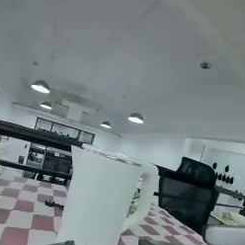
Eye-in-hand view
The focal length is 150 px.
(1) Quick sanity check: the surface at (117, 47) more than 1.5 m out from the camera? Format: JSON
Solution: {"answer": true}
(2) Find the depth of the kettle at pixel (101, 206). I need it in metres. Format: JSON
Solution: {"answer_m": 0.23}
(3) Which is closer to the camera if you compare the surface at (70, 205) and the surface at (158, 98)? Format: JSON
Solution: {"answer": "surface at (70, 205)"}
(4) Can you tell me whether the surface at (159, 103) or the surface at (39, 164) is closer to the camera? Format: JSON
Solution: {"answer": "surface at (159, 103)"}
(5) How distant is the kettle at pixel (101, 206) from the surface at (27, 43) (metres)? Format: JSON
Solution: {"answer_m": 4.91}
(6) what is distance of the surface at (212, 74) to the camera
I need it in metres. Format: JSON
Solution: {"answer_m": 3.54}
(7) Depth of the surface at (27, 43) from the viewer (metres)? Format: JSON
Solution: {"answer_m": 3.68}
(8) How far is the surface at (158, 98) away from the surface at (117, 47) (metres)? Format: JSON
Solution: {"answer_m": 2.33}
